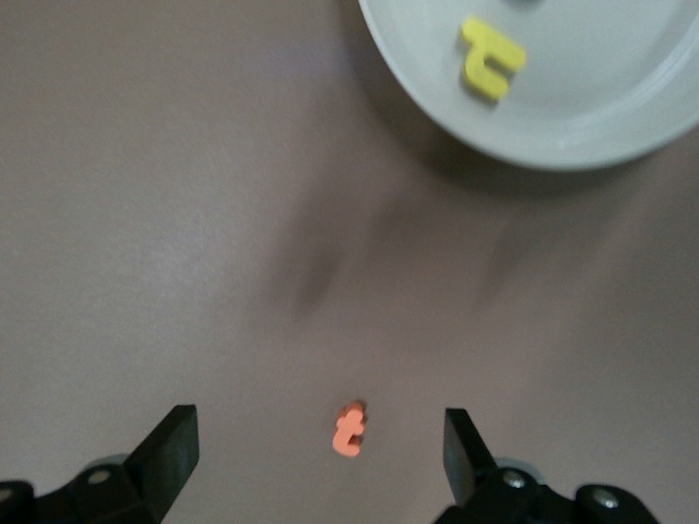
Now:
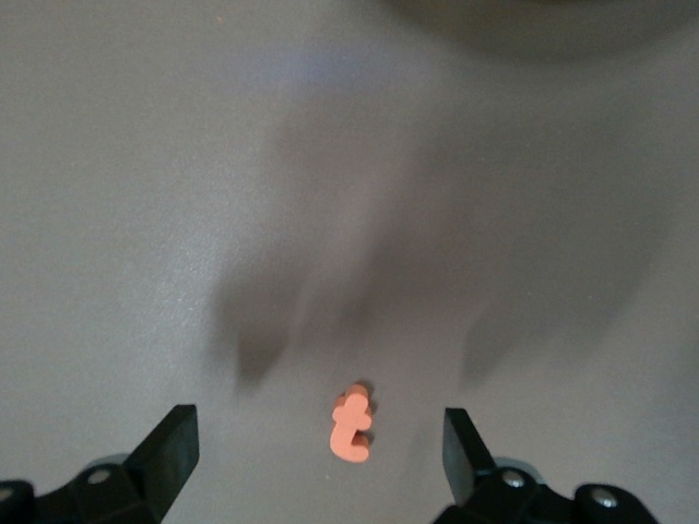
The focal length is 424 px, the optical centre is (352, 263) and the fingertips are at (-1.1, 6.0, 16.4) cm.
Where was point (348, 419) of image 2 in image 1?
[346, 419]
